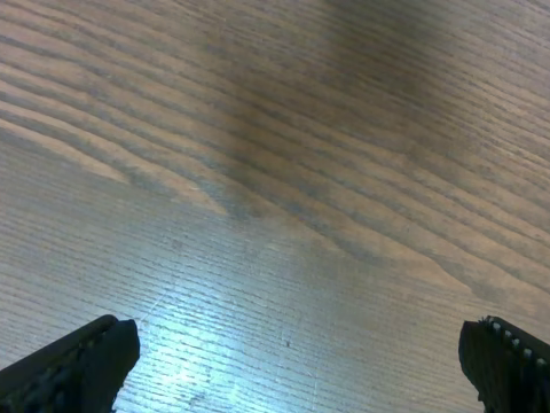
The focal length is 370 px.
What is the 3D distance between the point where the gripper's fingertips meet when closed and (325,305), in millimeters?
135

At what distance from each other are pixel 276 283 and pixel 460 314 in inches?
4.66

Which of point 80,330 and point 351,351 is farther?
point 351,351

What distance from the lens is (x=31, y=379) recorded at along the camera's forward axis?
0.222 feet

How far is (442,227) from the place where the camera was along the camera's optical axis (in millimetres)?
227

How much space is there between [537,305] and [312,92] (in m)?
0.20

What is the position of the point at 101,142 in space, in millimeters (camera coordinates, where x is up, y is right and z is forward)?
(37, -99, 221)

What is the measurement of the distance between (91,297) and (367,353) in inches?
6.59

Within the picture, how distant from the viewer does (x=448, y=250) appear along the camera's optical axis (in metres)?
0.23

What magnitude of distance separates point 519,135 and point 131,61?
0.800 ft

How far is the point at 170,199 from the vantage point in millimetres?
222

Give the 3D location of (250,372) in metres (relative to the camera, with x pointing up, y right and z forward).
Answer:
(-0.099, -0.014, 0.224)

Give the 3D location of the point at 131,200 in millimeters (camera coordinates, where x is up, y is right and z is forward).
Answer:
(4, -83, 222)

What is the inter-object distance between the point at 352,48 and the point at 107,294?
0.676 feet

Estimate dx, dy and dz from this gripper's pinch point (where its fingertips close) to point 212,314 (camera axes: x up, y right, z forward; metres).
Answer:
(-0.030, -0.043, 0.128)

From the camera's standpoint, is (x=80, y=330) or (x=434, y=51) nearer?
(x=80, y=330)

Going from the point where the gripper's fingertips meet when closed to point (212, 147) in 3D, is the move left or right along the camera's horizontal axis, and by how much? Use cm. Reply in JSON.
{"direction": "left", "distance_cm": 4.2}

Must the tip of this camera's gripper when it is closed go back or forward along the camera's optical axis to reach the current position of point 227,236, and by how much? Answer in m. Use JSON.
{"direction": "forward", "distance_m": 0.128}

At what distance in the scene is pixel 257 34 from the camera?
0.22m

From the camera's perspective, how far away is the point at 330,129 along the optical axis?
0.22 meters

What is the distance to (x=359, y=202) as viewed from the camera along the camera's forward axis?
8.87 inches

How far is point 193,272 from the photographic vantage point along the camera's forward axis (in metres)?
0.22

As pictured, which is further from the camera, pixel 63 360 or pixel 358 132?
pixel 358 132

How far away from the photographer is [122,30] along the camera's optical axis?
8.69 inches

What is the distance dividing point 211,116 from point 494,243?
0.635 feet
